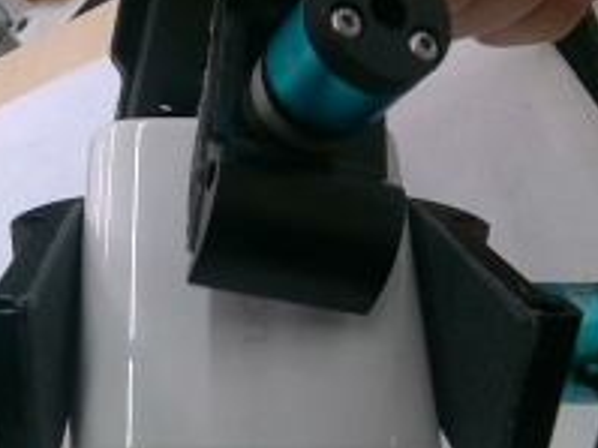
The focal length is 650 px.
How far away does the spot at pixel [335, 374] sit from the point where this was shot?
Answer:
8.6 centimeters from the camera.
how far away is the spot at pixel [43, 121] from the camera in this shot
Answer:
The camera is 39.5 centimeters from the spot at pixel [43, 121].
Given 11 centimeters, is the spot at pixel [527, 353] nearer the camera than that?
Answer:
yep
Quick one: the spot at pixel [220, 323] or the spot at pixel [178, 55], which is farther out from the camera?
Answer:
The spot at pixel [178, 55] lies farther out.
Along the viewing direction, how far away is the spot at pixel [458, 287]?
Answer:
8.7 centimeters or so.
The spot at pixel [118, 341]: less than 20 centimeters from camera?
Answer:
yep
Length of the straight line joining the spot at pixel [220, 323] and the spot at pixel [527, 353]?
Answer:
~3.6 centimeters
I need the actual distance from the spot at pixel [178, 55] to the spot at pixel [458, 287], not the on-screen one.
Answer:
Somewhere around 9.3 centimeters.
